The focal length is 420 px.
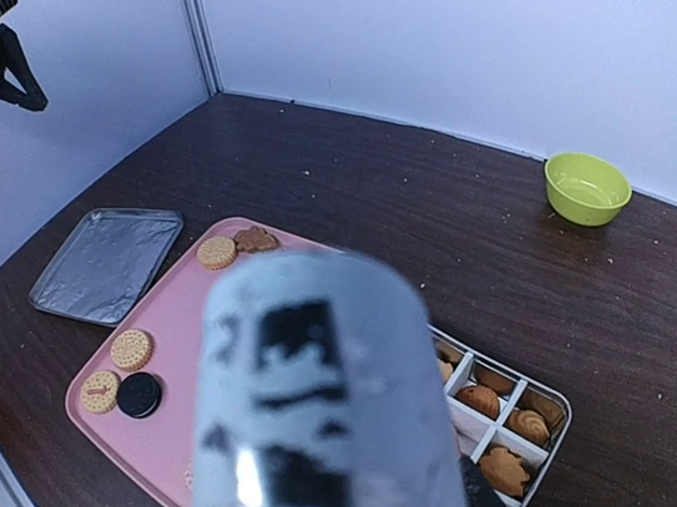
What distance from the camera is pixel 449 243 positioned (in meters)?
0.463

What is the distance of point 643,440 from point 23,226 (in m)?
0.901

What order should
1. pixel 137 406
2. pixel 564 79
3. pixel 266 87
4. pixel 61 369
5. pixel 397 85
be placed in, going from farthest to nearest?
pixel 266 87
pixel 397 85
pixel 564 79
pixel 61 369
pixel 137 406

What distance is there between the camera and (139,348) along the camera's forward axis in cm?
39.3

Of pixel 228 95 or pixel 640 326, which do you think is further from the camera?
pixel 228 95

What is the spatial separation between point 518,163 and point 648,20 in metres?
0.277

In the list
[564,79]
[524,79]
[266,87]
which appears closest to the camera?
[564,79]

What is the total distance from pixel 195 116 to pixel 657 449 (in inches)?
34.37

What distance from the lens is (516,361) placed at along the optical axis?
35.2 centimetres

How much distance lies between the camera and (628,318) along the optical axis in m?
0.360

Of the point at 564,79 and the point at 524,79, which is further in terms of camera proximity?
the point at 524,79

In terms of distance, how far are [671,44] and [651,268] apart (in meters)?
0.285

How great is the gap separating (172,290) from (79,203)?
1.056 ft

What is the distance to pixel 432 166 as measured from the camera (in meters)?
0.566

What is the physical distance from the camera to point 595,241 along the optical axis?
0.437 m

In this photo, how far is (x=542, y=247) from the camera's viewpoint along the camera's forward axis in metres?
0.442

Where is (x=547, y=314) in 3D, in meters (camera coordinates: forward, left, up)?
(0.381, -0.207, -0.061)

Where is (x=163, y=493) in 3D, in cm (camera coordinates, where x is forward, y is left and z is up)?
(29.8, 15.1, -20.2)

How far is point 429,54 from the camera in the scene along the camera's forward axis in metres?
0.575

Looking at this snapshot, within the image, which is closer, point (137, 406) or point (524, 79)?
point (137, 406)

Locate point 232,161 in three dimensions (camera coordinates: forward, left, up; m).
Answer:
(0.633, 0.165, 0.142)

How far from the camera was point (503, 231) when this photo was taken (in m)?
0.467

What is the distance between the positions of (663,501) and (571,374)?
149 mm
